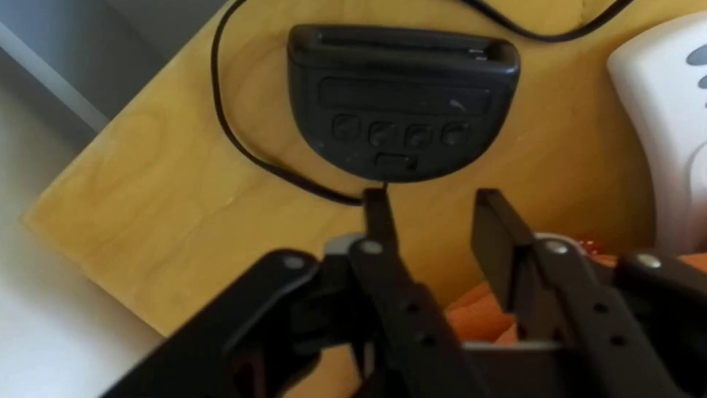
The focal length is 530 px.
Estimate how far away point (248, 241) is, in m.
0.286
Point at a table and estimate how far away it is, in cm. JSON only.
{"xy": [168, 195], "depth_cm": 27.7}
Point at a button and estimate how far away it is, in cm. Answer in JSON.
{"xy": [417, 136], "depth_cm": 22.3}
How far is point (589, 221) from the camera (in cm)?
28.1
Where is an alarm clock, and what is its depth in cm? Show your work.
Position in the image: (403, 104)
Edge pixels: (289, 98), (507, 112)
Size in pixels = √((507 - 289)² + (112 - 98)²) = 218 px
Actual size ≈ 9.2 cm
Distance = focal length × actual size / size in pixels = 530 × 9.2 / 218 = 22.4 cm
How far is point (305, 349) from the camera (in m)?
0.120
